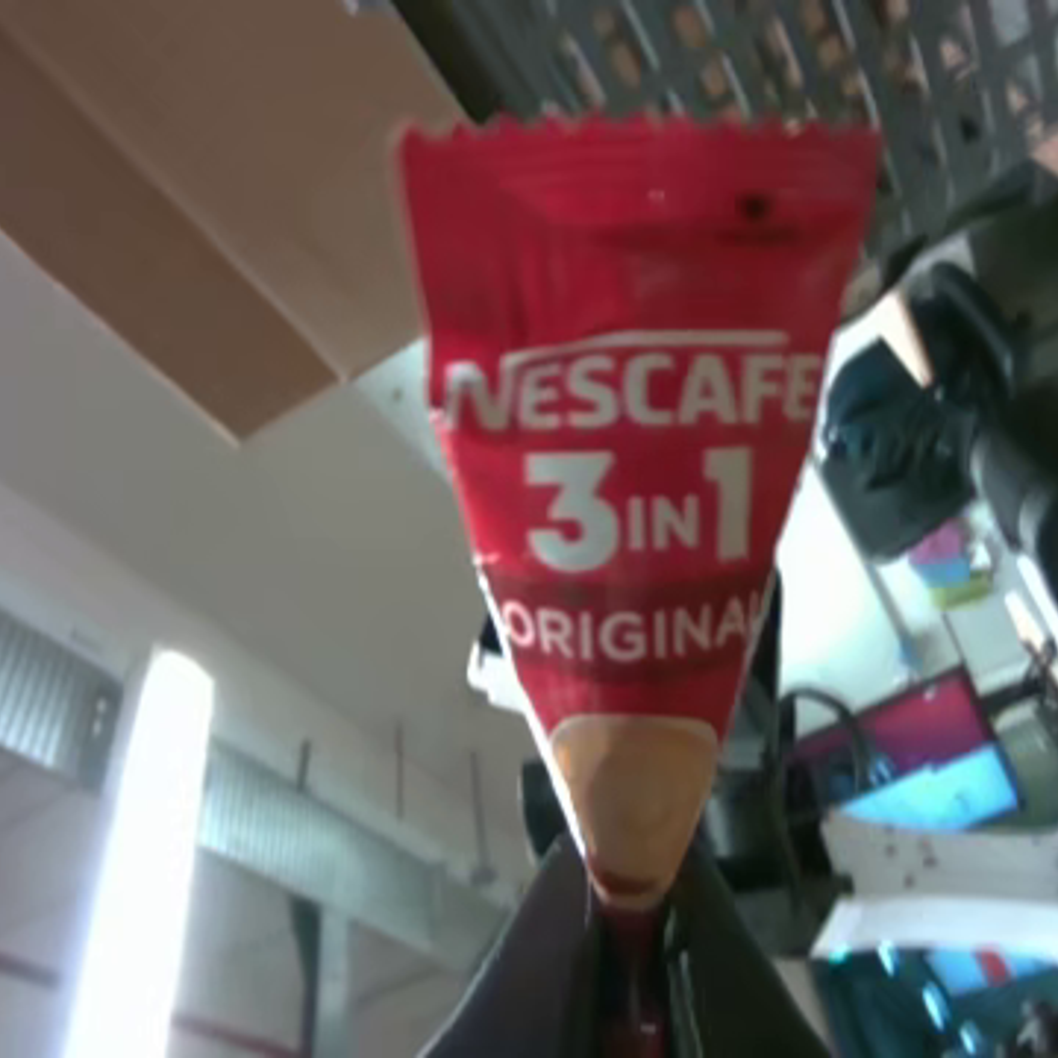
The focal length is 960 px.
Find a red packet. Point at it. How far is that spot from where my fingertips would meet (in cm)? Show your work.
Where the fingertips would meet: at (629, 876), depth ≈ 9.5 cm
Red packet: at (636, 245), depth ≈ 5.7 cm
Forward = object depth - fingertip depth = 5.7 - 9.5 = -3.8 cm
Right of the fingertips ≈ 0.0 cm
Down from the fingertips ≈ -5.2 cm
Straight-line distance = √(forward² + right² + down²) = √((-3.8)² + 0.0² + (-5.2)²) = 6.4 cm
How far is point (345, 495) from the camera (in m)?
2.33
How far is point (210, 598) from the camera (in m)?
2.41
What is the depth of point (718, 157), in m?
0.06
